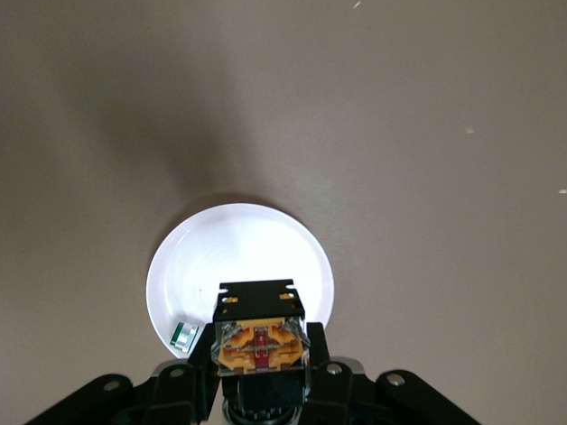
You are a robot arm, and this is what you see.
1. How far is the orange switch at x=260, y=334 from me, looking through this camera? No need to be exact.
Roughly 13 cm
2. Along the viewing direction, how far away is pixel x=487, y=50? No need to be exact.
Roughly 34 cm
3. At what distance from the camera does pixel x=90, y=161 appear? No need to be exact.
Roughly 33 cm
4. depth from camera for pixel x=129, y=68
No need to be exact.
Roughly 32 cm
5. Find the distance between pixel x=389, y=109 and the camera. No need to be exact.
Roughly 34 cm
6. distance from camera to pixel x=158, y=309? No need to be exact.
Roughly 35 cm
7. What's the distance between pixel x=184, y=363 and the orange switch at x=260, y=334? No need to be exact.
Roughly 3 cm
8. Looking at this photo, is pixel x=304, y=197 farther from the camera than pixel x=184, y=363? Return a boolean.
True
